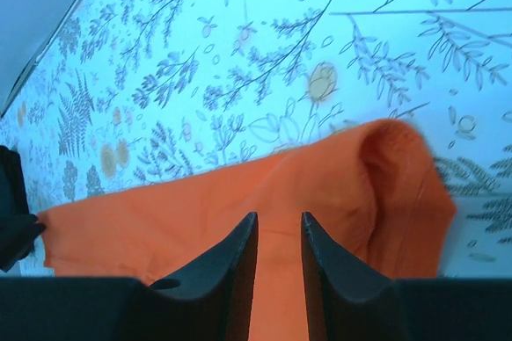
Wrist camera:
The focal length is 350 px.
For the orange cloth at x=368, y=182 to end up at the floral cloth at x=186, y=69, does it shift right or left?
Left.

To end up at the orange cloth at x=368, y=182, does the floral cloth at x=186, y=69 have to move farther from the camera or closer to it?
Closer.

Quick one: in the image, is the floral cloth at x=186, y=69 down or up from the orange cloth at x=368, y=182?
Up.

